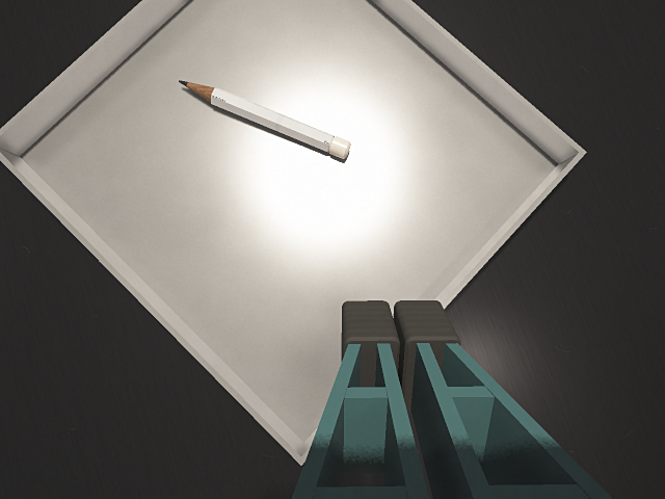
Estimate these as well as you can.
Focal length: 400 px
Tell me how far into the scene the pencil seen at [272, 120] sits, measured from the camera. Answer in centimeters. 20.2cm
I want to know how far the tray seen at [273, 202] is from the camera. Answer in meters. 0.206m
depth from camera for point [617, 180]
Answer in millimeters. 212mm
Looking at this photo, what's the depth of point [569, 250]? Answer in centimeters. 20.7cm
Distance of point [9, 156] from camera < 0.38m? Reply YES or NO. YES
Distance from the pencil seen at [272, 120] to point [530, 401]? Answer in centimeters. 19.0cm
